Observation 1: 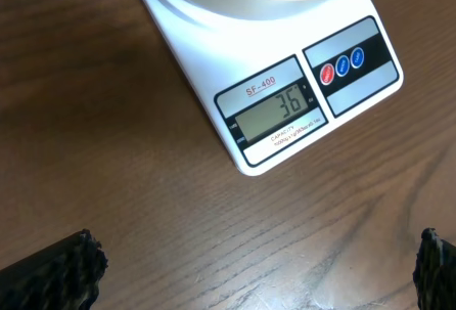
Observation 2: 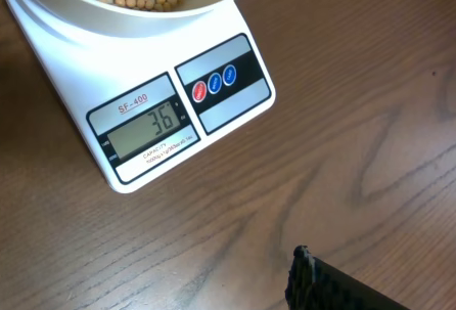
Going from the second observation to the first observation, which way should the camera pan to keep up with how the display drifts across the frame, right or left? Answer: Right.
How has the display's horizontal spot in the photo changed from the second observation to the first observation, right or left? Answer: Right.
